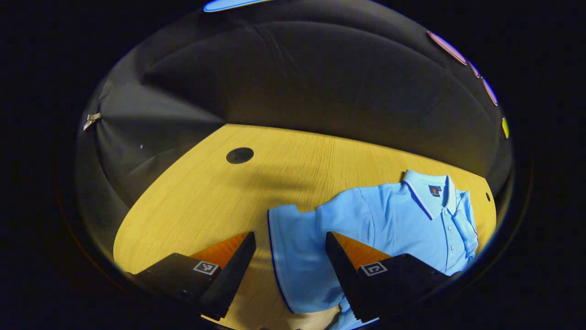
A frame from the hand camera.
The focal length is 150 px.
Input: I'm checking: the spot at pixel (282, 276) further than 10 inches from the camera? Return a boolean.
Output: False
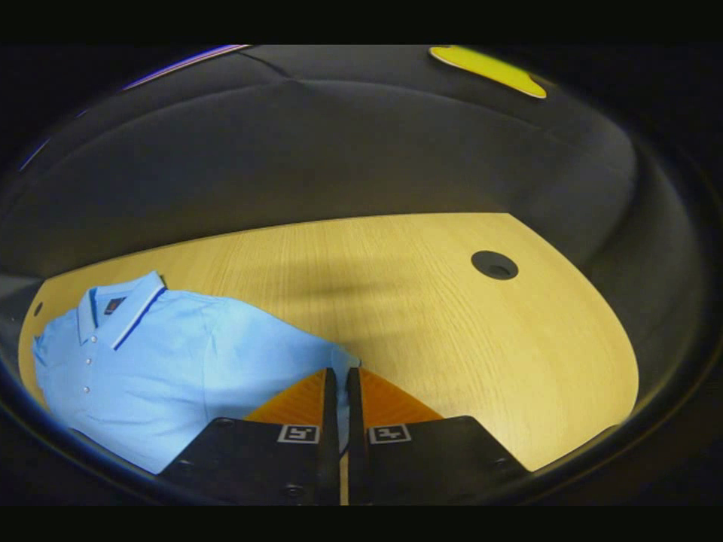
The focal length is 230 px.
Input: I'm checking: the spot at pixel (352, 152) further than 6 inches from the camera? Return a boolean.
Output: True
